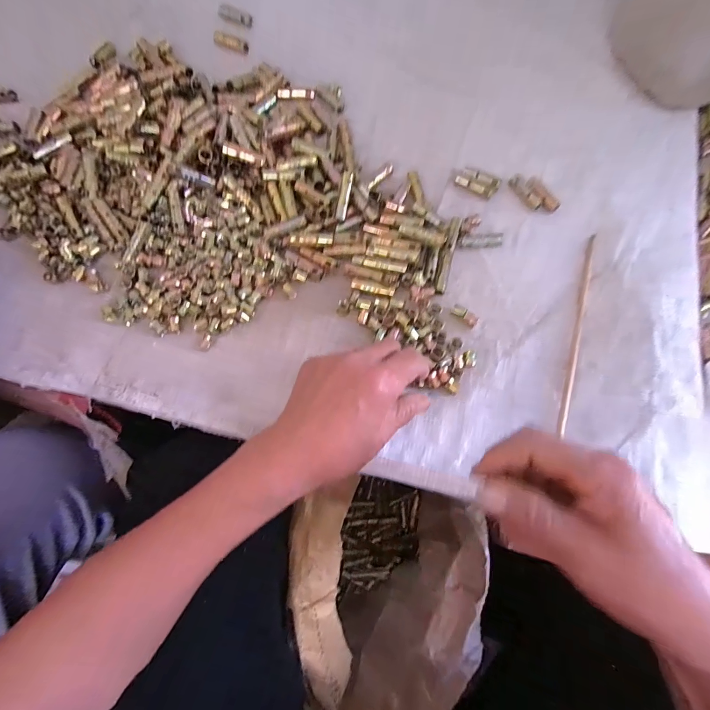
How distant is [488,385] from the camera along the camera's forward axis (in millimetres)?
311

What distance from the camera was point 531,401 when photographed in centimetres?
30.4

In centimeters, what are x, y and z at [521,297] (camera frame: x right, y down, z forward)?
(15.5, -5.3, 33.7)

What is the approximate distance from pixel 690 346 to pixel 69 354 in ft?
1.760

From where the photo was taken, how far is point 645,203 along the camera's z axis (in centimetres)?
36.7

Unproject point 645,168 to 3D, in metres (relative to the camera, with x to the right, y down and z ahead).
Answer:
(0.308, -0.198, 0.384)

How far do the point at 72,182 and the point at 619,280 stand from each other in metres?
0.520

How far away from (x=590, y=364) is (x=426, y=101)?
12.75 inches

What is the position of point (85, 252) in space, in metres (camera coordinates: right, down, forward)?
(-0.251, -0.096, 0.337)

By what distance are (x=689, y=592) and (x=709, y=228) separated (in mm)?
374

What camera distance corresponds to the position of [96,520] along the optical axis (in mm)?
345

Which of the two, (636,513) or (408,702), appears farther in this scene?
(408,702)

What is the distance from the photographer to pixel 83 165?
355mm

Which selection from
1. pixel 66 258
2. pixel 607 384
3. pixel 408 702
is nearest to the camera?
pixel 607 384

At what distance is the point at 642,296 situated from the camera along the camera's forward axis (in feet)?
1.052

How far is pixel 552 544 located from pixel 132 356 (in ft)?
1.099

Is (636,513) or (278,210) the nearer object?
(636,513)

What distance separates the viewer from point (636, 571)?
16.6 centimetres

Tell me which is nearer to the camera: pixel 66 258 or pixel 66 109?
pixel 66 258

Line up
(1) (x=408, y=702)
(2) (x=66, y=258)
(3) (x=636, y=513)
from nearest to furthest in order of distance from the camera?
(3) (x=636, y=513) → (2) (x=66, y=258) → (1) (x=408, y=702)

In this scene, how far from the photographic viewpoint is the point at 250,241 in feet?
1.134

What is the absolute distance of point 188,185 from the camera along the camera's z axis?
13.87 inches

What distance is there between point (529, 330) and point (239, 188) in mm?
309
